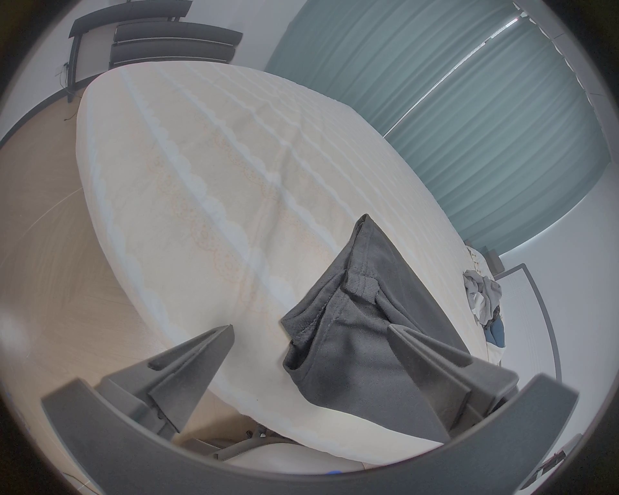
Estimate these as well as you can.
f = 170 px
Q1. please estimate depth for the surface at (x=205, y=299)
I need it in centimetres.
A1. Approx. 9.0 cm

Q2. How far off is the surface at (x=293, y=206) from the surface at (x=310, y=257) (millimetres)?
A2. Approx. 57 mm

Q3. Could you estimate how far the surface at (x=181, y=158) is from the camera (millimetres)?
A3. Approx. 119 mm

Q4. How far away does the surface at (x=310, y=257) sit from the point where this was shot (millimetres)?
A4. Approx. 150 mm

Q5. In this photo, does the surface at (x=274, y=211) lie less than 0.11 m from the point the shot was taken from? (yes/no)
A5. No

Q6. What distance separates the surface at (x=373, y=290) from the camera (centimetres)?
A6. Approx. 16.1 cm

